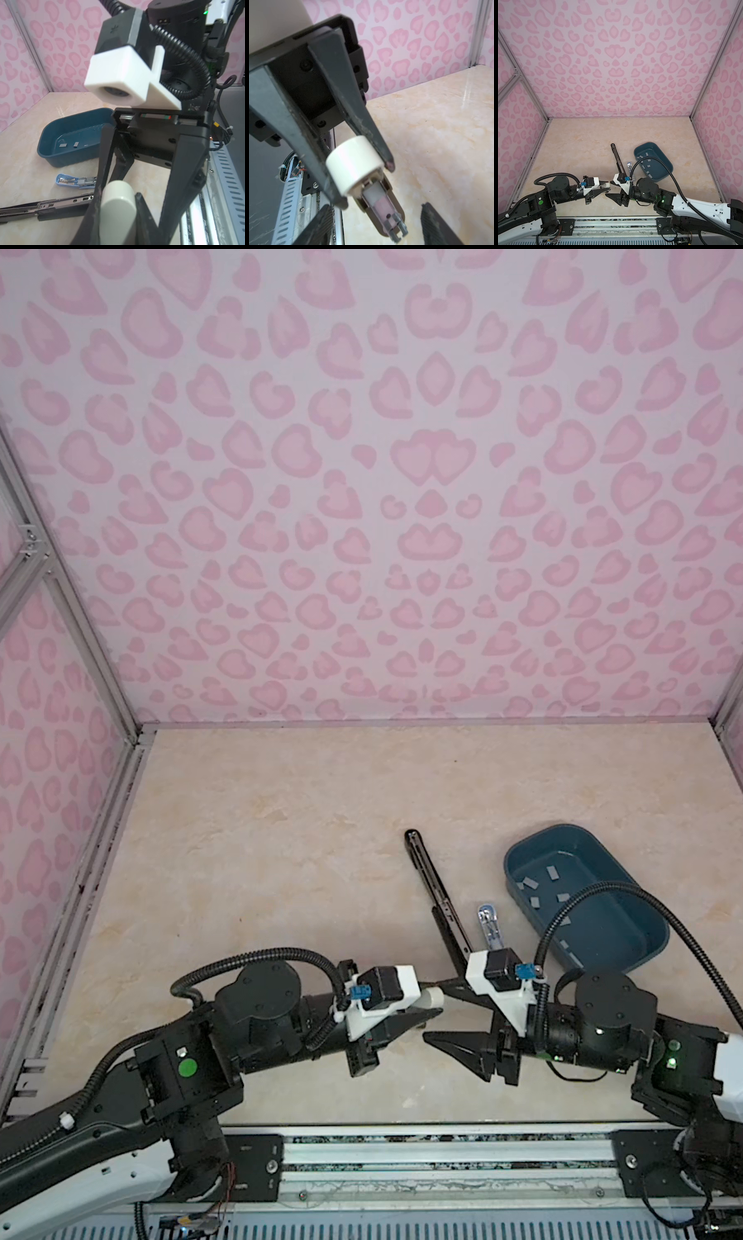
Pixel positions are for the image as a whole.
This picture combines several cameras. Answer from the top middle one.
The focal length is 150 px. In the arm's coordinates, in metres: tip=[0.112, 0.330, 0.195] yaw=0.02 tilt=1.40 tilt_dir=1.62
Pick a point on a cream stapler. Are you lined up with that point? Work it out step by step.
Cream stapler: at (355, 163)
Going straight down, the gripper lands at: (374, 211)
Gap right in the picture: about 0.002 m
Gap up in the picture: about -0.007 m (measured in the arm's xy plane; from this camera angle, the point appears above the landing spot)
Picture right, in the arm's axes = (cos(yaw), sin(yaw)) = (cos(0.02), sin(0.02)) = (1.000, 0.020)
Picture up, in the arm's axes = (-sin(yaw), cos(yaw)) = (-0.020, 1.000)
Move = gap right * picture right + gap up * picture up = 0.002 * (1.000, 0.020) + (-0.007) * (-0.020, 1.000) = (0.002, -0.007) m
Target = tip + move = (0.112, 0.330) + (0.002, -0.007) = (0.114, 0.323) m
Length of the move = sqrt(0.002^2 + (-0.007)^2) = 0.007 m
Lined up (within 0.02 m)? 0.007 < 0.02, so yes
